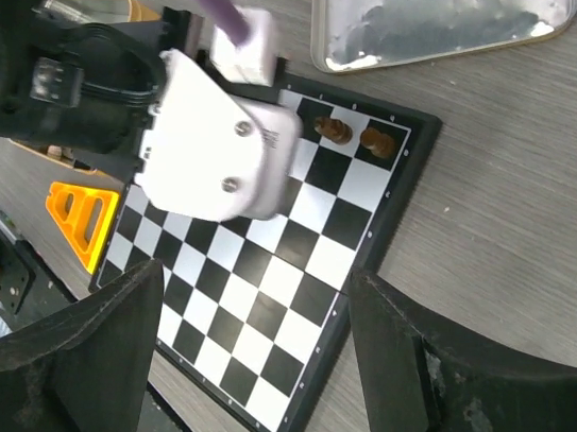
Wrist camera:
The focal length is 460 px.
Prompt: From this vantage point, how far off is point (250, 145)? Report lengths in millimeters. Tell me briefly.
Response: The camera sees point (250, 145) at a depth of 158 millimeters.

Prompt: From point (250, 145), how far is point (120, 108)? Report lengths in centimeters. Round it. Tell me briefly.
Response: distance from point (250, 145) to point (120, 108) is roughly 8 centimeters

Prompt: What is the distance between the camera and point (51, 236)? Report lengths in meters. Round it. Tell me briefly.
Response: The distance from the camera to point (51, 236) is 0.57 meters.

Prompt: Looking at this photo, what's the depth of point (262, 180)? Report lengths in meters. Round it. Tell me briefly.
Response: From where the picture was taken, point (262, 180) is about 0.16 meters away.

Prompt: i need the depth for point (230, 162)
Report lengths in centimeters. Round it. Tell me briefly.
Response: From the viewpoint of this photo, point (230, 162) is 16 centimeters away.

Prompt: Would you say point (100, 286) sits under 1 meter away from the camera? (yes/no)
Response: yes

